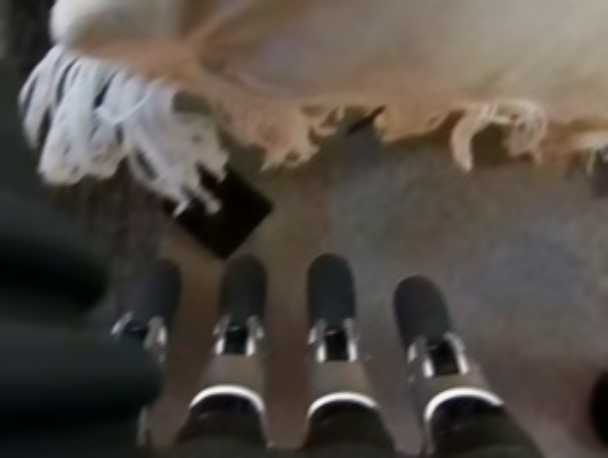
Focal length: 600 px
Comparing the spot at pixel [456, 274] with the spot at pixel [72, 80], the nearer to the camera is the spot at pixel [72, 80].
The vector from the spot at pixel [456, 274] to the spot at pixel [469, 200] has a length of 61 mm.
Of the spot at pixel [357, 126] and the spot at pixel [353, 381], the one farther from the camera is the spot at pixel [357, 126].
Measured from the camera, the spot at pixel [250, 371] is 122 mm away.
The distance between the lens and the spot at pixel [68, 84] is 178 mm.
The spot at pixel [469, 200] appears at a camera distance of 501 mm.
